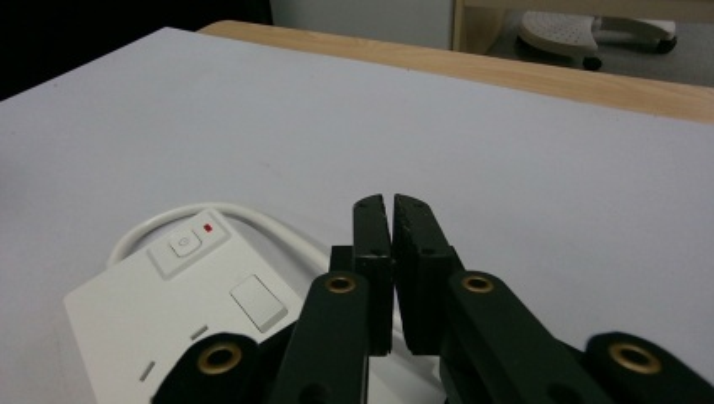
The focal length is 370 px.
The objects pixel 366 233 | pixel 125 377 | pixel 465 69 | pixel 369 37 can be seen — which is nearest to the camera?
pixel 366 233

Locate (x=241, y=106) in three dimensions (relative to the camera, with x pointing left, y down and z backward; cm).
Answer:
(10.8, -8.9, -34.4)

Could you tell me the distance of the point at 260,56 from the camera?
1.390 ft

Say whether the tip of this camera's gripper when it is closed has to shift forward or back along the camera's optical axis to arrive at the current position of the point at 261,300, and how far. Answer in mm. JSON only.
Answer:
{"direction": "forward", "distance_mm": 50}

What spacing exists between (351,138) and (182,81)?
23.5cm

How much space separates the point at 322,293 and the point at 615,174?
0.235 metres

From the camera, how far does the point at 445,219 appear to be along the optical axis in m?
0.217

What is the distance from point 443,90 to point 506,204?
14.4 cm

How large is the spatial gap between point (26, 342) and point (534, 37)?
1.789m

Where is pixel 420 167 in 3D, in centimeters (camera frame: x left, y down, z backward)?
(-4.4, -2.4, -25.3)

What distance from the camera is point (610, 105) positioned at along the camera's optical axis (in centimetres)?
31.0

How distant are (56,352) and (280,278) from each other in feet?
0.406

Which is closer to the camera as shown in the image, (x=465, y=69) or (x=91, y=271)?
(x=91, y=271)

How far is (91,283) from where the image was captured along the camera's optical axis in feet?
0.597

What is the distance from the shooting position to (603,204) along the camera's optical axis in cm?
21.1

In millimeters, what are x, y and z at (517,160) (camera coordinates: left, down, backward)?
(-109, -28, -247)

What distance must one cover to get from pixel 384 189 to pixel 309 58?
234 millimetres

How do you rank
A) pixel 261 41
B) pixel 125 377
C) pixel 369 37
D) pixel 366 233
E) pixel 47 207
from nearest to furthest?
pixel 366 233 < pixel 125 377 < pixel 47 207 < pixel 261 41 < pixel 369 37

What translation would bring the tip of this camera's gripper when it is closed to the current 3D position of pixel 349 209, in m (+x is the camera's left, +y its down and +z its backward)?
(0.013, -0.002, -0.119)

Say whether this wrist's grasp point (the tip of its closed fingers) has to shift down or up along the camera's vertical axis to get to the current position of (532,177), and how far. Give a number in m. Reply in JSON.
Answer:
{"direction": "up", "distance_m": 0.022}

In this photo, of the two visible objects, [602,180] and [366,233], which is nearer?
[366,233]

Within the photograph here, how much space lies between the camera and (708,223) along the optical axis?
0.639ft

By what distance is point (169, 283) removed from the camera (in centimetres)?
17.6

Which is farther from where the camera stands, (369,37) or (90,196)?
(369,37)

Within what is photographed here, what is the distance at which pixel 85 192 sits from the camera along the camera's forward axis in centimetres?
27.6

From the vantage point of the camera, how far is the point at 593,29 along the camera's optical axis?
5.143ft

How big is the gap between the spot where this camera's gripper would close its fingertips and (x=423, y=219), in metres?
0.023
